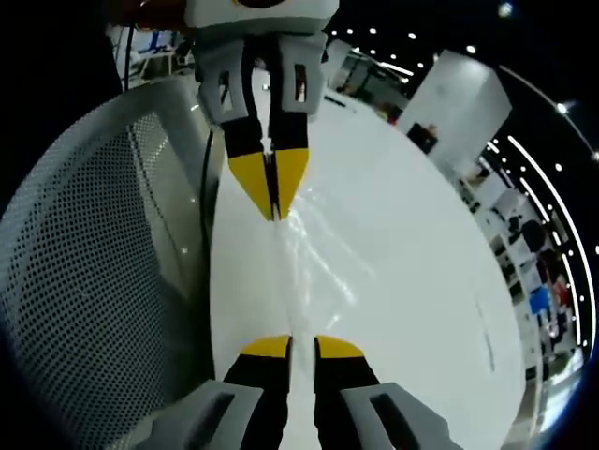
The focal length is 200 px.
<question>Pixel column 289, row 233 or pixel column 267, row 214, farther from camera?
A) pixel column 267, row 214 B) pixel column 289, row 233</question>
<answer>B) pixel column 289, row 233</answer>
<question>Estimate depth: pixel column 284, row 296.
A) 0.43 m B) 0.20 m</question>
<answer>B) 0.20 m</answer>
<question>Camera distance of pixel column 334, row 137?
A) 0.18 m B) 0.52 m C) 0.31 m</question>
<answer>B) 0.52 m</answer>
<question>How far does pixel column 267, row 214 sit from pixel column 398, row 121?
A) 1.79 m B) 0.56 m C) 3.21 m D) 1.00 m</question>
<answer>C) 3.21 m</answer>
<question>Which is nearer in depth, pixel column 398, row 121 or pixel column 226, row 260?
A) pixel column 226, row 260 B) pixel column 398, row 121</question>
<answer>A) pixel column 226, row 260</answer>
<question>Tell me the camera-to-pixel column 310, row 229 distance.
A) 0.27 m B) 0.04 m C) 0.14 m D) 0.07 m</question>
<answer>A) 0.27 m</answer>
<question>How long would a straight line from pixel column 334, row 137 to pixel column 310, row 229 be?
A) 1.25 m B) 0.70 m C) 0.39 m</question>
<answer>C) 0.39 m</answer>
